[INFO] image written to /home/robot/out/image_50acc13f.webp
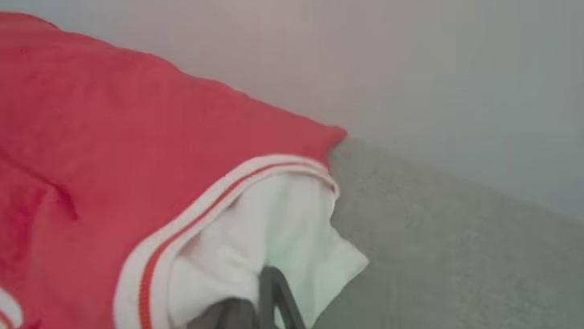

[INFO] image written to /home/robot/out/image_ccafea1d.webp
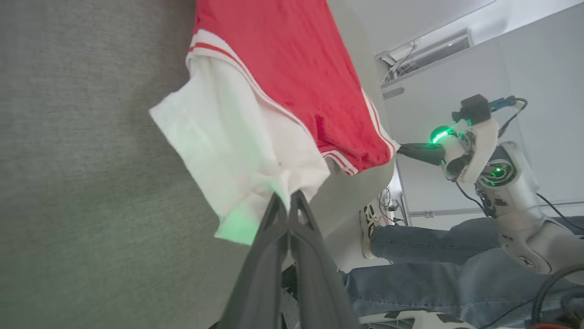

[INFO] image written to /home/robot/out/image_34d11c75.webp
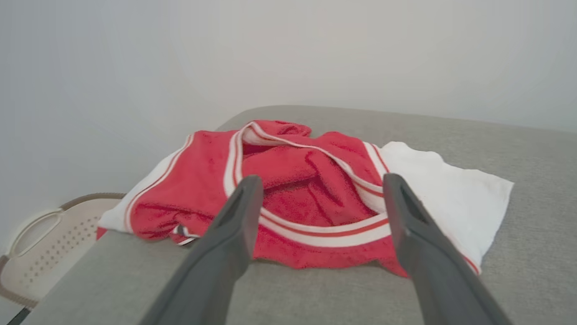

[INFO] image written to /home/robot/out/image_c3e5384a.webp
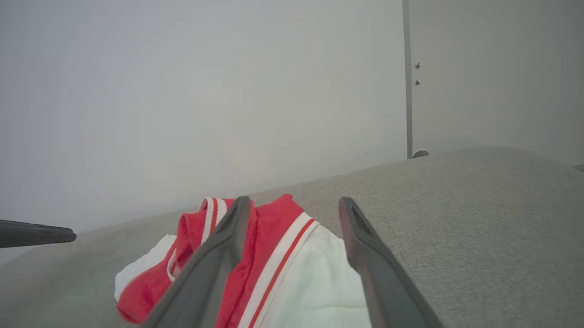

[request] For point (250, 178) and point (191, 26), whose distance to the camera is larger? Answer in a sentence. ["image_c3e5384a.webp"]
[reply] Point (250, 178) is the farther one.
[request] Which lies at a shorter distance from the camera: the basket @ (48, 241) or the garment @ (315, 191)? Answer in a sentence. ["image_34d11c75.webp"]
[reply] The garment is in front.
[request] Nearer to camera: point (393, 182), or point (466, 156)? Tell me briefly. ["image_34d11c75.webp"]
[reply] Point (393, 182), it seems.
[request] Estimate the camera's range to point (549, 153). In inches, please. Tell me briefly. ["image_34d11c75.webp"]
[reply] 12.4in or so.
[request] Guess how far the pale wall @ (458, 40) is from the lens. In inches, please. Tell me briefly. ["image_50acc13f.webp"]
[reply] About 12.4in from the camera.
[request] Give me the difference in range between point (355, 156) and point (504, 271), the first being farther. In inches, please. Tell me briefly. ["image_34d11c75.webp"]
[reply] Roughly 2.5in.
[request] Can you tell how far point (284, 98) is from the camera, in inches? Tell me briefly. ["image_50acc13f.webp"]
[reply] Somewhere near 15.8in.
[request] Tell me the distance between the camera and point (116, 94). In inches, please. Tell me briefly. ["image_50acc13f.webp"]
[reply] Looks like 10.0in.
